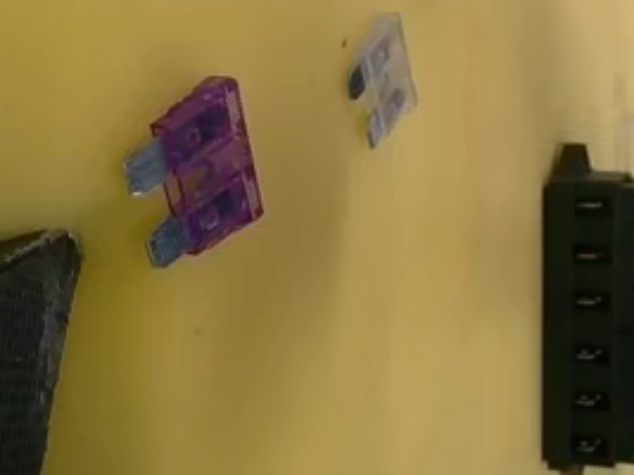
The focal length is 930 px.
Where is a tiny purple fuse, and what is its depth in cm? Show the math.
Position in the image: (195, 157)
Opposite edges: (174, 104), (214, 243)
Size in pixels = sqrt((214 - 174)^2 + (243 - 104)^2) = 145 px
Physical size ≈ 1.7 cm
Depth = focal length * physical size / size in pixels = 930 * 1.7 / 145 = 10.9 cm
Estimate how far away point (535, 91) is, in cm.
27.3
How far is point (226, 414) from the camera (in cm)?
12.0
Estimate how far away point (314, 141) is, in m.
0.14
